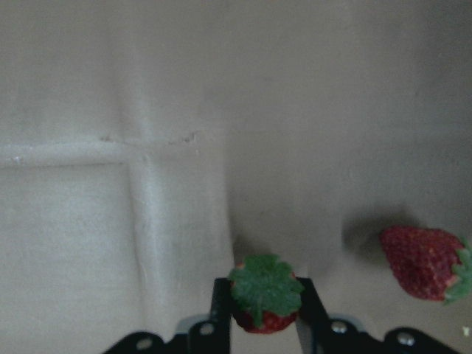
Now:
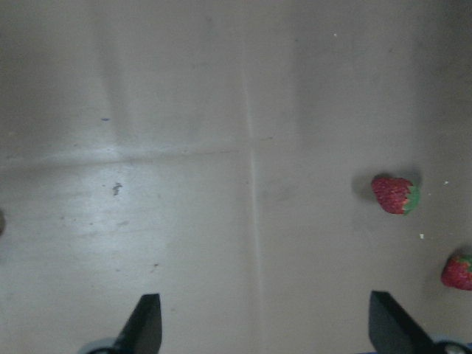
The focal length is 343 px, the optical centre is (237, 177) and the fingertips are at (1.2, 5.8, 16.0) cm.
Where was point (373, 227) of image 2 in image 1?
[380, 313]
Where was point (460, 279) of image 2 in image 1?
out of view
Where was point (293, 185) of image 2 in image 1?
[231, 233]
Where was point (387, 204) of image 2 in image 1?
[414, 283]
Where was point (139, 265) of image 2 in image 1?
out of view
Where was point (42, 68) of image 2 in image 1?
out of view
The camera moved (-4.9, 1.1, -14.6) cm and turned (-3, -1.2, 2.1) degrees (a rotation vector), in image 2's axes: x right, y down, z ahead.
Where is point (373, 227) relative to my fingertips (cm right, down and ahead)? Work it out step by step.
Match in image 1: (380, 313)
Lens distortion: small
Corrected for the turn = (380, 313) rotated by (3, 1.2, -2.1) degrees = (390, 288)
Shift in y = 288 - 227 = 61 px
Pixels from centre = 288 - 177 = 111 px
Depth = (focal length × move down - pixels from centre × move ahead) / shift = (343 × 1.1 - 111 × (-14.6)) / 61 = (377.3 - (-1620.6)) / 61 = 1997.9 / 61 = 32.8 cm
Right of the camera = (x - centre x) × depth / focal length = (373 - 237) × 32.8 / 343 = 13.0 cm
Down from the camera = (y - centre y) × depth / focal length = (227 - 177) × 32.8 / 343 = 4.8 cm
From the fingertips = (right, down, depth) - fingertips = (13.0, 4.8, 32.8) - (1.2, 5.8, 16.0) = (11.8, -1.0, 16.8) cm
If I closed now, would that point be between the fingertips? no
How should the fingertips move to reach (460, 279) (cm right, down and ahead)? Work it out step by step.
Match in image 1: out of view, so can't triangulate
Depth by eye ≈ 31.0 cm
Right of the camera ≈ 20.3 cm
Down from the camera ≈ 9.4 cm
From the fingertips = (right, down, depth) - fingertips = (20.3, 9.4, 31.0) - (1.2, 5.8, 16.0) = (19.1, 3.6, 15.0) cm
If I closed now, would that point be between the fingertips? no
